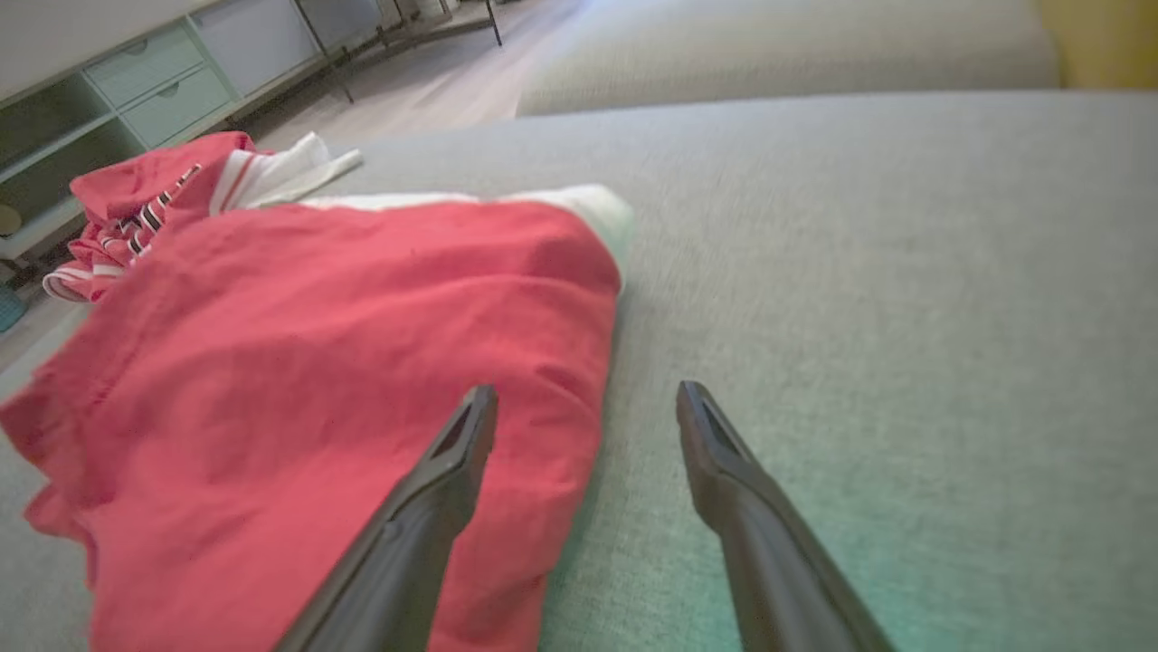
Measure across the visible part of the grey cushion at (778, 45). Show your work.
True span ~ 50.2 cm
Opposite edges: (547, 58), (1045, 31)
Apparent span = sqrt((1045 - 547)**2 + (58 - 31)**2) = 499 px
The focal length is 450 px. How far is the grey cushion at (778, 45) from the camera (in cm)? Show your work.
Depth = focal length * true span / apparent span = 450 * 50.2 / 499 = 45.3 cm
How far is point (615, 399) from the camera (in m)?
0.15
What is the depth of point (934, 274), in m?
0.15
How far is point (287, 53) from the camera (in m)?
1.98
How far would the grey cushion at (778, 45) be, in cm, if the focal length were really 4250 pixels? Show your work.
Depth = focal length * true span / apparent span = 4250 * 50.2 / 499 = 427.6 cm
